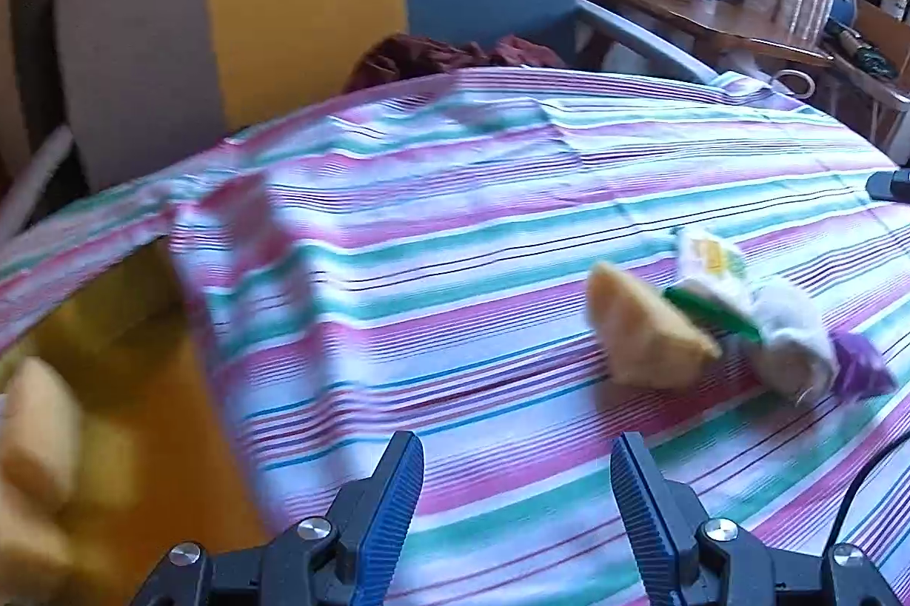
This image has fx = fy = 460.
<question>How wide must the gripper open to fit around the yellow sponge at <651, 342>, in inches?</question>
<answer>approx. 1.7 inches</answer>
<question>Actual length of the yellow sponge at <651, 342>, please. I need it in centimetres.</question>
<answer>approx. 7.3 centimetres</answer>
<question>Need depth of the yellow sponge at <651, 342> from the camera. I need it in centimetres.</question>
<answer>approx. 20.9 centimetres</answer>
